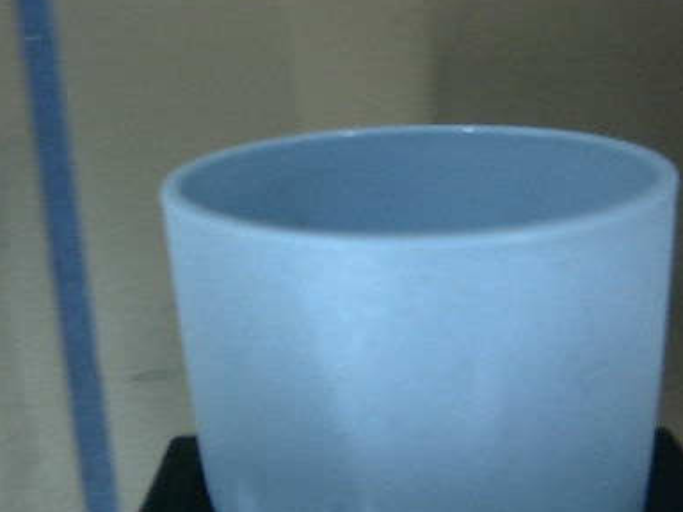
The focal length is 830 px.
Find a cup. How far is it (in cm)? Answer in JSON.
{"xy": [420, 308], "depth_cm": 12.3}
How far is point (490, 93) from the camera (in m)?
0.220
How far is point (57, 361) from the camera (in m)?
0.232
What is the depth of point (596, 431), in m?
0.139
